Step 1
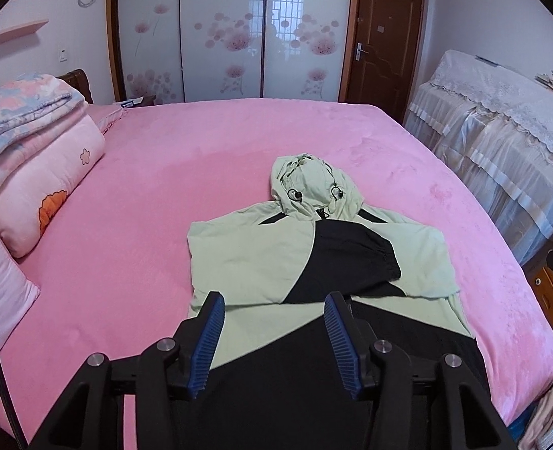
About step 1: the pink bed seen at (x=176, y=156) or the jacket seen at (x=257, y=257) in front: The jacket
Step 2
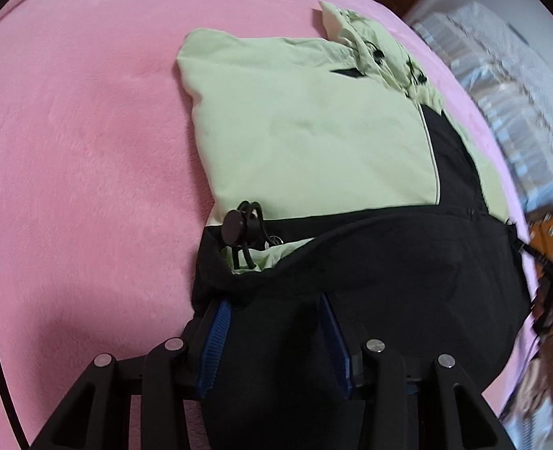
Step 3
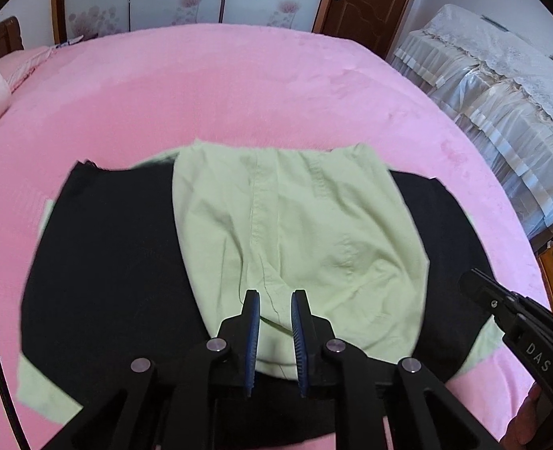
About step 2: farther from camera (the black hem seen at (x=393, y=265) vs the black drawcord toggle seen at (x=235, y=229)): The black hem
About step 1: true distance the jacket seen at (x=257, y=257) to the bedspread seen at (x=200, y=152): 20 inches
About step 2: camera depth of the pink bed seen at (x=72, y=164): 4 inches
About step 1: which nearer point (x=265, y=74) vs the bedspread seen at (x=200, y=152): The bedspread seen at (x=200, y=152)
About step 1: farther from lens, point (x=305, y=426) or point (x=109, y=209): Point (x=109, y=209)
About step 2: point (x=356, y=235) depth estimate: 6 inches
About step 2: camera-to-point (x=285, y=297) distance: 5 inches
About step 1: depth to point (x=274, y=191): 23 inches
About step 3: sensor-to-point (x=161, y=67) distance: 18 inches
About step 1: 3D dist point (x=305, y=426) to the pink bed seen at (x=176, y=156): 33 inches
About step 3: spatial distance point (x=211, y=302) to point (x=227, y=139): 9 inches
